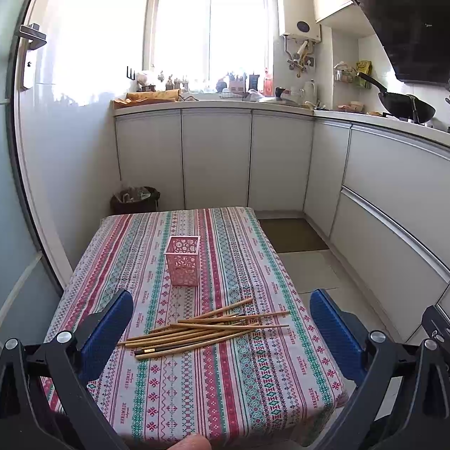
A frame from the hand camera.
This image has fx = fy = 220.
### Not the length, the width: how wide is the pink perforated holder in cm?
about 7.4 centimeters

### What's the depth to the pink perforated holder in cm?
about 48.1 centimeters

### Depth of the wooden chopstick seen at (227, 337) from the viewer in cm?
about 39.2 centimeters

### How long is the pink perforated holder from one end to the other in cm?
about 12.3 centimeters

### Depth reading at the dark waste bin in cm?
about 110.3 centimeters

